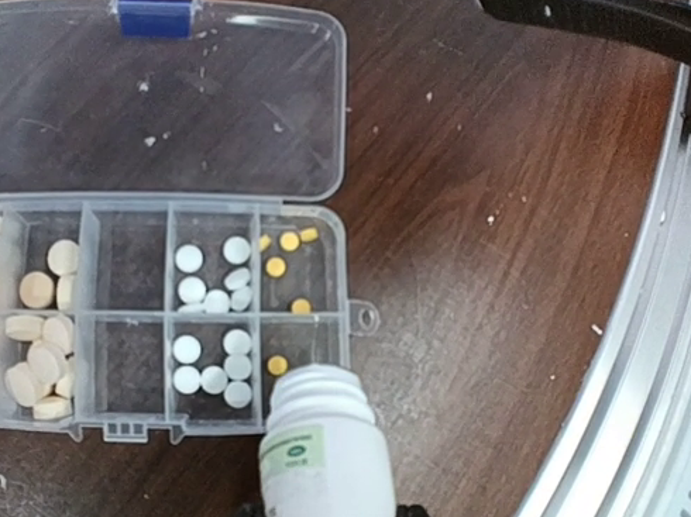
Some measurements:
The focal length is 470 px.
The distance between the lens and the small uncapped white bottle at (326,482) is 8cm.
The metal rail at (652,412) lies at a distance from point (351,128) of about 18cm.
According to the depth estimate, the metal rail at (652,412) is 18cm from the camera.
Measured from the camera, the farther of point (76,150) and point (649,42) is point (76,150).
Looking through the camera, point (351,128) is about 17cm away.
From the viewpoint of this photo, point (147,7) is 13cm away.
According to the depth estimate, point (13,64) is 14cm from the camera.
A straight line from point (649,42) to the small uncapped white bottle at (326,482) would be 11cm long.
